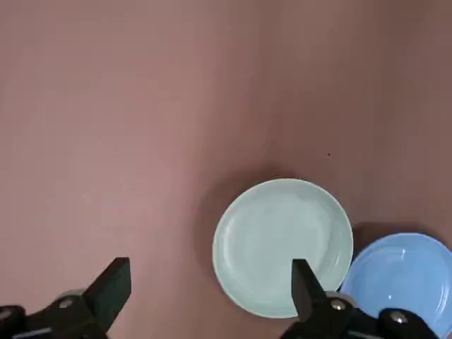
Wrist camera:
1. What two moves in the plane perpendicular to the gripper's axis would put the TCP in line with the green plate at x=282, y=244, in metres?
right by 0.08; down by 0.08
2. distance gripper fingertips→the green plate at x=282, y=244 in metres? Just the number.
0.26
